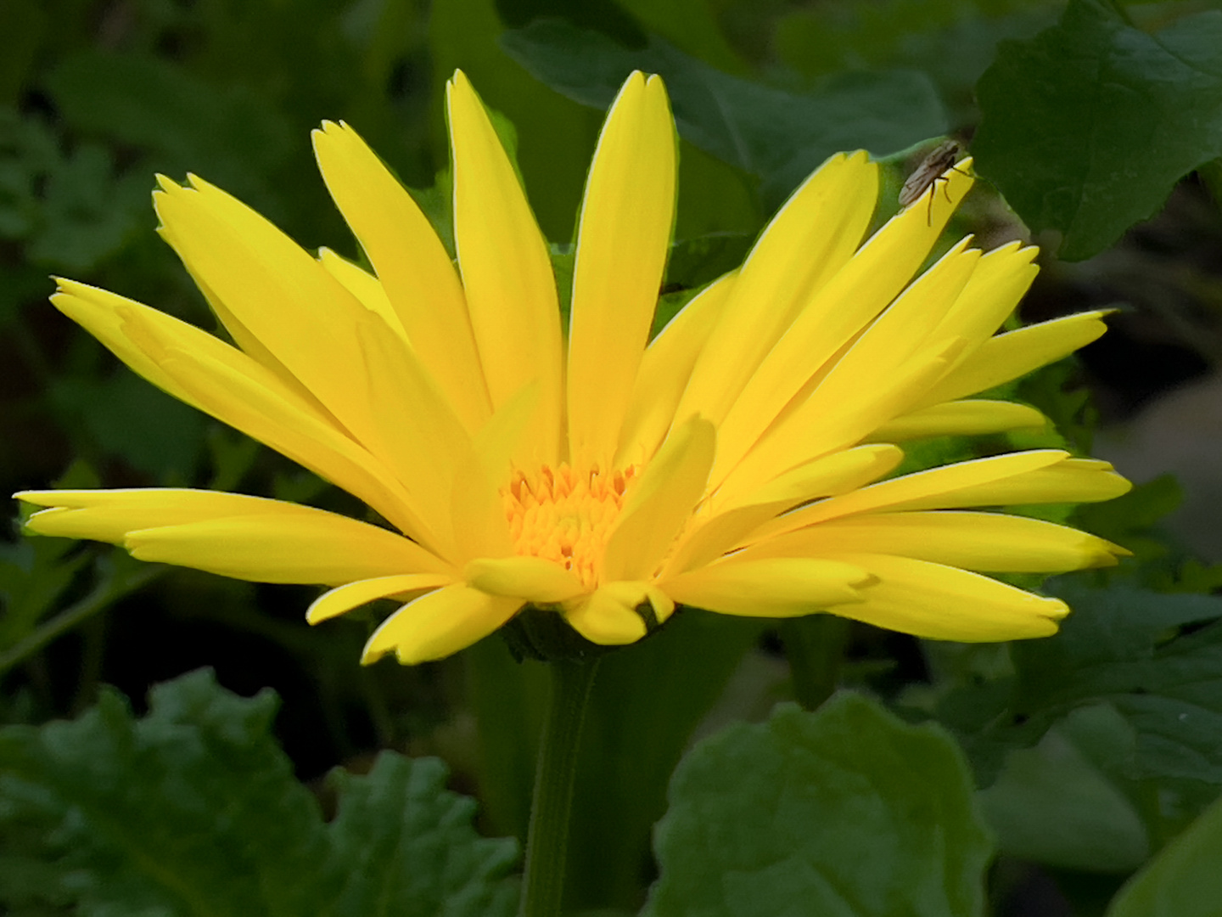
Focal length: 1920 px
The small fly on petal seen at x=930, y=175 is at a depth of 12.0 cm.
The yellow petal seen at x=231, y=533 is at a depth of 9.6 cm.
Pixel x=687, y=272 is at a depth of 13.7 cm.
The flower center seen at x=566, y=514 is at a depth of 12.4 cm.
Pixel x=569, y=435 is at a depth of 12.7 cm.
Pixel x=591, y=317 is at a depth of 12.1 cm.
